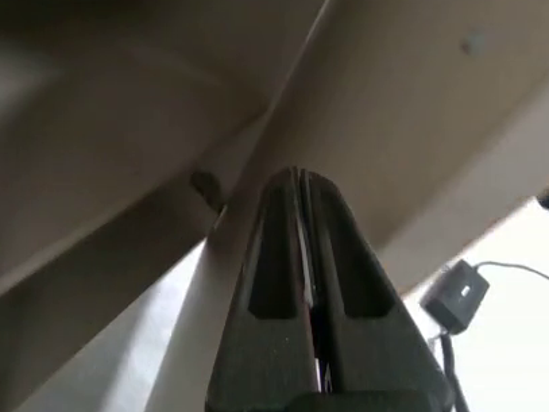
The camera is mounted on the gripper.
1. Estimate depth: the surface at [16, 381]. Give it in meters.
About 0.496 meters.
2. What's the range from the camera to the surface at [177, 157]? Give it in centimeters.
About 44.1 centimeters.
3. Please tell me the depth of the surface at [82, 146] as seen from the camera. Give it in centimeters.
About 40.0 centimeters.
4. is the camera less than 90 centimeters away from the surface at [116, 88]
Yep.
